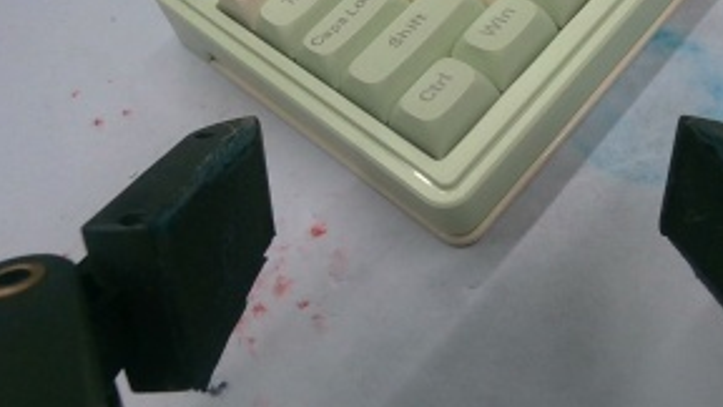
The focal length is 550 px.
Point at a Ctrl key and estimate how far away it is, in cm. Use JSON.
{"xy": [445, 104], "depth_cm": 12.6}
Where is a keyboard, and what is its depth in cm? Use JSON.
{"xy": [425, 16], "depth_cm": 14.0}
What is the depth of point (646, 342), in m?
0.12
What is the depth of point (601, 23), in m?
0.14
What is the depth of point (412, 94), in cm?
13.0
